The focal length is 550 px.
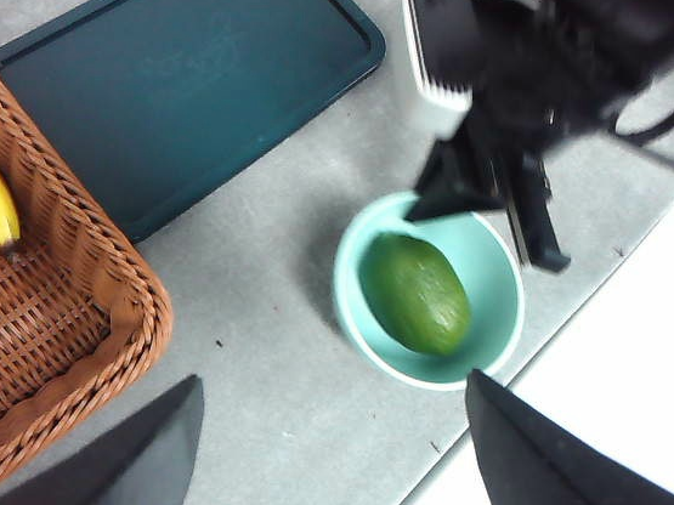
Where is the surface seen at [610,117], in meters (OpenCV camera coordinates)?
(0.122, -0.061, 0.248)

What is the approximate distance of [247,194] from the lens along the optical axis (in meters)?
0.393

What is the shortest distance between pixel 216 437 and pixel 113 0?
1.052 ft

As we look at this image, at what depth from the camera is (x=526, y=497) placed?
0.299 ft

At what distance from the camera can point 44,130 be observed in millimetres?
371

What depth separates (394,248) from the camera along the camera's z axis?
372 mm

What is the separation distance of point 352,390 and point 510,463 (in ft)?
0.923

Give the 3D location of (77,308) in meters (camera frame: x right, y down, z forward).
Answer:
(-0.159, 0.035, 0.338)

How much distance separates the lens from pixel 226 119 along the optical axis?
0.402 m

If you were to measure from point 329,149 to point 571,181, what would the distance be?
204 millimetres

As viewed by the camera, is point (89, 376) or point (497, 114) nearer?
point (497, 114)

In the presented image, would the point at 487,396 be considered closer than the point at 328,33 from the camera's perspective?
Yes

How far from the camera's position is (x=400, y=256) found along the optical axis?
0.367 meters

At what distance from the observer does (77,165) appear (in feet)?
1.210

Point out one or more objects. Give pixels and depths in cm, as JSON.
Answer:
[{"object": "dark tray", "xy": [182, 85], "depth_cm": 40.2}]

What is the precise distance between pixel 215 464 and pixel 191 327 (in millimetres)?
86

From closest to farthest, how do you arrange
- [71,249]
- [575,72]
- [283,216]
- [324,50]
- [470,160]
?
[575,72] < [470,160] < [71,249] < [283,216] < [324,50]

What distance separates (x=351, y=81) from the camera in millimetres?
433
